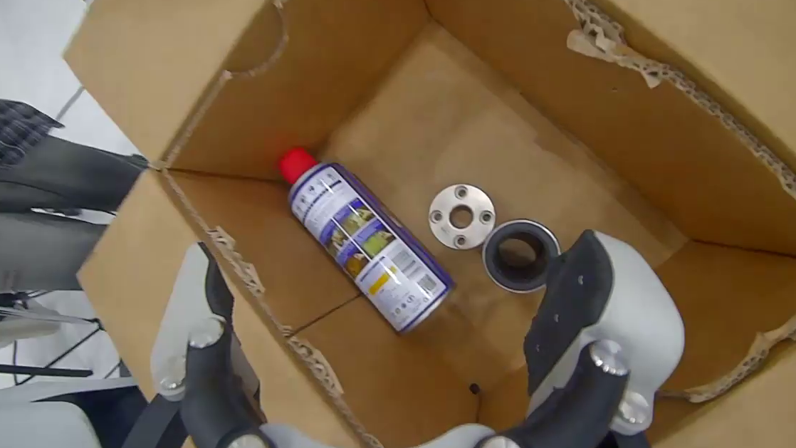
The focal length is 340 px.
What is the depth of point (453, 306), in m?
0.32
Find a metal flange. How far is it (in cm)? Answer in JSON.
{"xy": [461, 216], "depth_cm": 30.3}
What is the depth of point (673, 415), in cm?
14.4
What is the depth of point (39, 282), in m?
0.62
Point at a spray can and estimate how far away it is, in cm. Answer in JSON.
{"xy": [365, 244], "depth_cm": 28.2}
